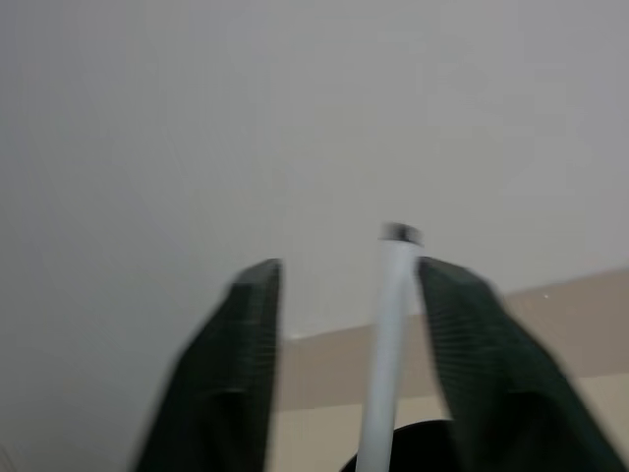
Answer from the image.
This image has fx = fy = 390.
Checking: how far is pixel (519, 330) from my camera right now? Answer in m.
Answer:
0.067
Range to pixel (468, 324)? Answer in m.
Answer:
0.070
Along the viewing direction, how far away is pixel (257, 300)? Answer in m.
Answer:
0.074
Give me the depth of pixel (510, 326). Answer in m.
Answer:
0.067
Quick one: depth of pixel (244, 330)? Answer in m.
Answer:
0.070
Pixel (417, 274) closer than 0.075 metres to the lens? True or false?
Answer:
False
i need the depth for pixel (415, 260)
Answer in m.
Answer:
0.096
